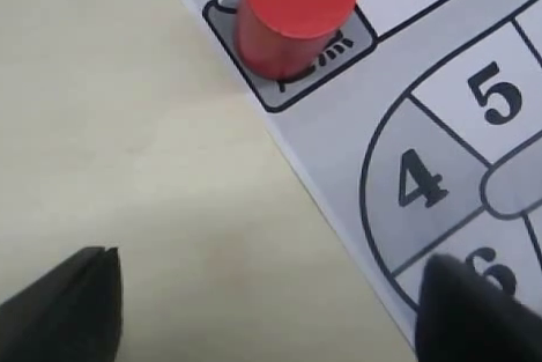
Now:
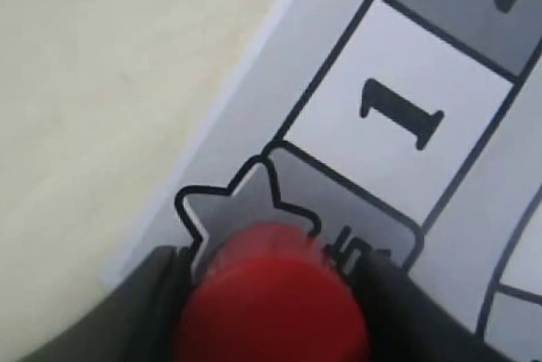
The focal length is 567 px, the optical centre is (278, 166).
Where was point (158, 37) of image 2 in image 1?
out of view
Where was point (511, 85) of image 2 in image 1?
out of view
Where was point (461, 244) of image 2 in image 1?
[398, 59]
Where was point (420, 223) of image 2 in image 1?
[378, 35]
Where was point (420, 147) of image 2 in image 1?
out of view
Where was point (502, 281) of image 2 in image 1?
[413, 93]
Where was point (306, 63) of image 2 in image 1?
out of view
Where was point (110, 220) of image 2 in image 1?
out of view
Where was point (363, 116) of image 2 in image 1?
out of view
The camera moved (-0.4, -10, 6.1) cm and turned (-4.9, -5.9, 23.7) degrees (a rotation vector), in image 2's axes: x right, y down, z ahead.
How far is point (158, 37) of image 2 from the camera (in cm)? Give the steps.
In image 1: out of view, so can't triangulate
Estimated depth ≈ 15.1 cm
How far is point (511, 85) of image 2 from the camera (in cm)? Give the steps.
In image 1: out of view, so can't triangulate
Estimated depth ≈ 15.2 cm
